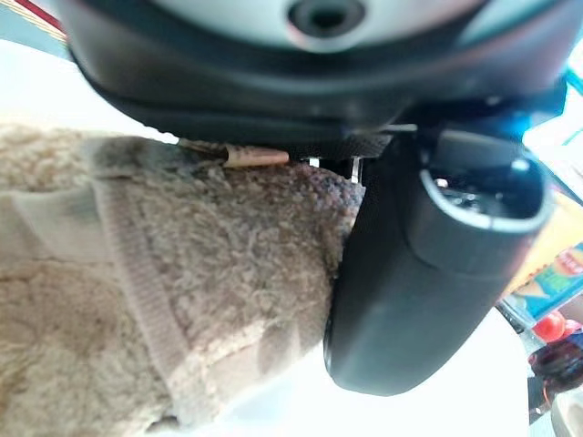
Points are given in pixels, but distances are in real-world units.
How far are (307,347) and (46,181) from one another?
0.074 metres

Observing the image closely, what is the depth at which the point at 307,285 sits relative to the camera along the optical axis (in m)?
0.073

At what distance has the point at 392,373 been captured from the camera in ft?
0.247

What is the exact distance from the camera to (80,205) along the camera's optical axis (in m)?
0.062

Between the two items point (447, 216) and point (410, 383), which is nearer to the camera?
point (447, 216)

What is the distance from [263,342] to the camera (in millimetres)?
69

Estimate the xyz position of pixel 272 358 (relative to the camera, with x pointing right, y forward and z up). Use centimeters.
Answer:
(-0.9, 7.1, -3.3)

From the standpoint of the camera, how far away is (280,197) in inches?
2.92

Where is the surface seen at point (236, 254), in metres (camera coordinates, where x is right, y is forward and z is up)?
(-0.018, 0.068, -0.006)

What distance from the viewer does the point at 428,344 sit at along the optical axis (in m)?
0.068

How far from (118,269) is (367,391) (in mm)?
75

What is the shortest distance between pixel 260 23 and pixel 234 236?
4.4cm

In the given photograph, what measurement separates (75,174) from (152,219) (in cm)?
2.0

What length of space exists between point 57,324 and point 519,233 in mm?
100

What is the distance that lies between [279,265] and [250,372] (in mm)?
28

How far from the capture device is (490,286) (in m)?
0.057

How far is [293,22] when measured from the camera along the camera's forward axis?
42mm

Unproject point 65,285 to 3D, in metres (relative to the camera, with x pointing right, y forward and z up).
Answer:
(-0.057, 0.063, -0.013)

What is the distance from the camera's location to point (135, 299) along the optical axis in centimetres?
6.2
